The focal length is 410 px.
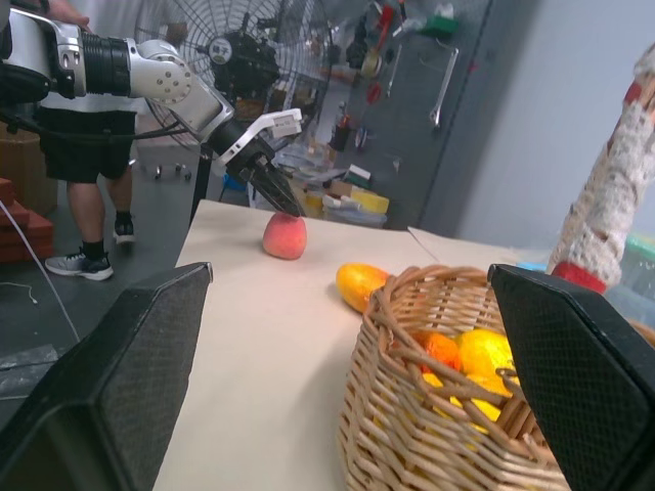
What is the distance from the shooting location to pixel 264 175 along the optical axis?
0.47 m

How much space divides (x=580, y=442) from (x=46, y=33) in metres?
0.45

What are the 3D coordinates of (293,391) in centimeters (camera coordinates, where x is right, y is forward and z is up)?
(-2.1, 29.6, -10.8)

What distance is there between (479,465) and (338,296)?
0.31 meters

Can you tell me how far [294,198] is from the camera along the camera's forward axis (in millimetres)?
505

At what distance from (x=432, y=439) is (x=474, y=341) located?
0.520ft

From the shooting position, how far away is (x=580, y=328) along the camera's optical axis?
67mm

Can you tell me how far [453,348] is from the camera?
0.970 feet

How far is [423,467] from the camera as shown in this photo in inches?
6.82

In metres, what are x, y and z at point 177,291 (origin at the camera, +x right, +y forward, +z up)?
(-0.029, 0.080, -0.009)

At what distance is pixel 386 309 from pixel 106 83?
0.35m

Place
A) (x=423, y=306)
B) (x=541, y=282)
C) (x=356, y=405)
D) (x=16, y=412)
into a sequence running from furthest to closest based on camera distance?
(x=423, y=306) > (x=356, y=405) > (x=541, y=282) > (x=16, y=412)

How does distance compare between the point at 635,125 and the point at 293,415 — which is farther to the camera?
the point at 293,415

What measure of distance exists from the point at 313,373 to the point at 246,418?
0.239 feet

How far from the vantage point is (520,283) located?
88 millimetres

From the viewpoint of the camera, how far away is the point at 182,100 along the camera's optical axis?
427 mm

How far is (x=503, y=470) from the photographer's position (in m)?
0.16

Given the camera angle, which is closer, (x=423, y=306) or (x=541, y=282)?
(x=541, y=282)

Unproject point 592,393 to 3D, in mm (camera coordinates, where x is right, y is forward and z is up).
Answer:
(43, 64, -24)

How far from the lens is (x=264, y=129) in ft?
1.55

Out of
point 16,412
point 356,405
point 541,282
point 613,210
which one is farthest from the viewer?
point 356,405

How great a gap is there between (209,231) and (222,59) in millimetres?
600
